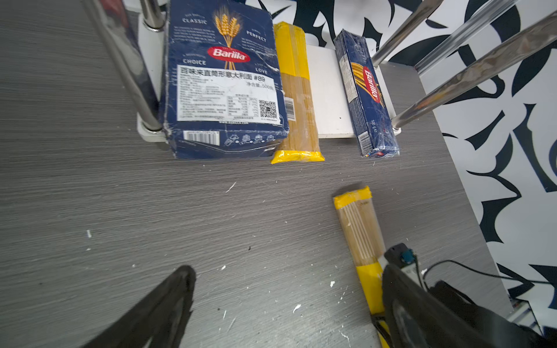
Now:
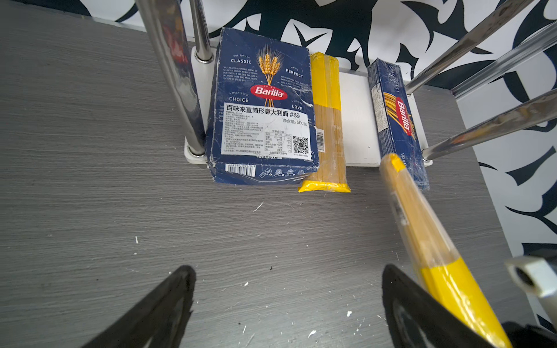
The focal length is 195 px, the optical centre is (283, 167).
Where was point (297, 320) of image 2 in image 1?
[281, 297]
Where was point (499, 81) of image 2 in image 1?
[455, 55]
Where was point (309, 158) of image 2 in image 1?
[278, 123]
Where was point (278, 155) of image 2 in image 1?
[244, 120]
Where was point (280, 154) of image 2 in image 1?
[245, 119]
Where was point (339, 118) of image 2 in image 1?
[308, 87]
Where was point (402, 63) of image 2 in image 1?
[367, 38]
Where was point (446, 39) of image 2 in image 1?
[406, 12]
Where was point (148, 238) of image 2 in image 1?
[104, 231]
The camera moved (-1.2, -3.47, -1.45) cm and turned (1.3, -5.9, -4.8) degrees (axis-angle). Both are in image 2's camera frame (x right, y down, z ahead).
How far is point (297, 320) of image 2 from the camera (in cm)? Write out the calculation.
In image 1: (281, 297)
Lens distortion: small, but non-square pixels can throw off triangulation
Depth ≈ 32.2 cm
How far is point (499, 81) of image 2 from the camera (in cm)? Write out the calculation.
In image 1: (455, 55)
Lens distortion: small, but non-square pixels can throw off triangulation
Depth ≈ 60.7 cm
